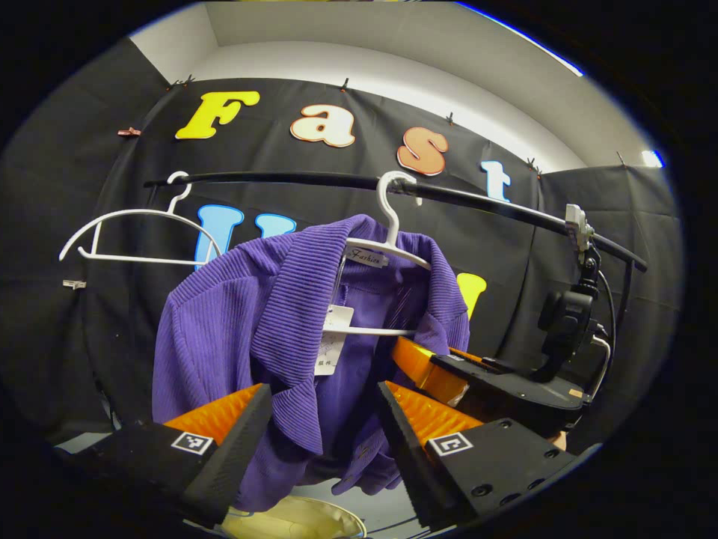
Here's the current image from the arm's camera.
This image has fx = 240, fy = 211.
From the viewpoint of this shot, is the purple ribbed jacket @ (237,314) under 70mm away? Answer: No
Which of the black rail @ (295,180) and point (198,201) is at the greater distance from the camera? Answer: Point (198,201)
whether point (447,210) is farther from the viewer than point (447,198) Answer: Yes
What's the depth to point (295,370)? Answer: 164mm
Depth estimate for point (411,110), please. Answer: 793mm
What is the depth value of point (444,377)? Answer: 175mm
